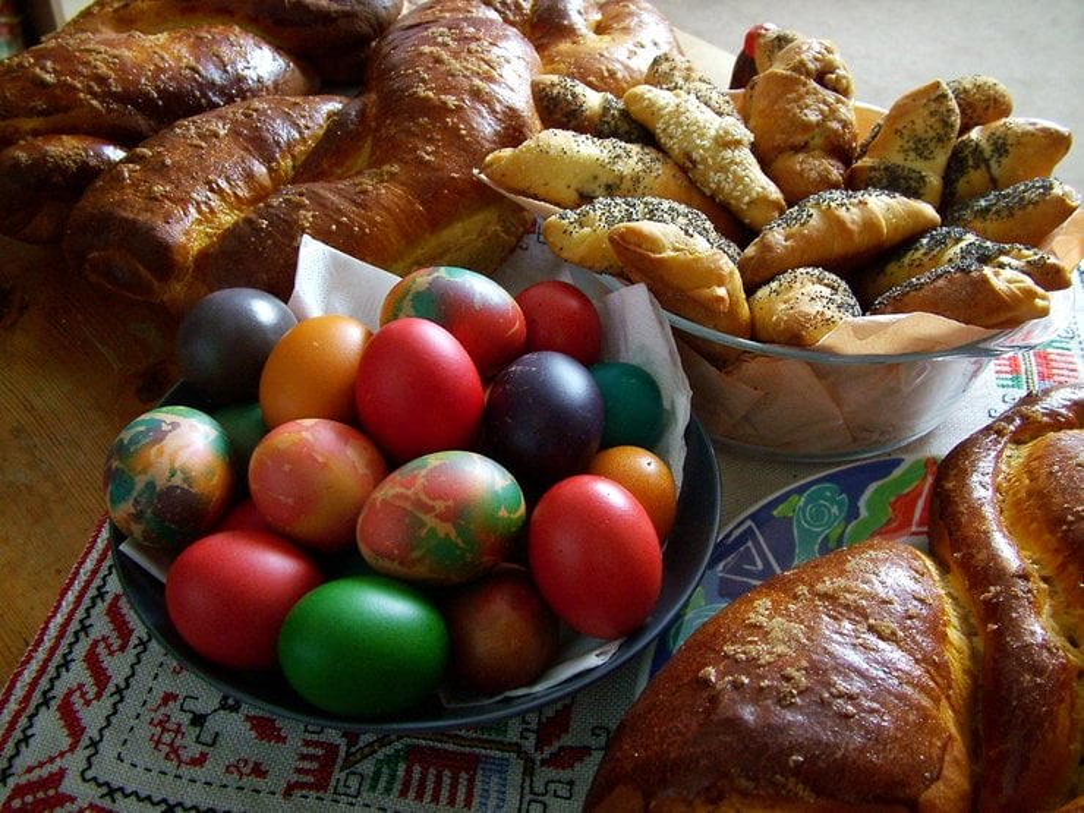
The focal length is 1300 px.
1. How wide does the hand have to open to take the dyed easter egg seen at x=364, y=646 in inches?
Around 1.8 inches
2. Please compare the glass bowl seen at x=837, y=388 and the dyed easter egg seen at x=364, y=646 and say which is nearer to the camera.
The dyed easter egg
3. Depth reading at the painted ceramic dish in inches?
Around 20.2 inches
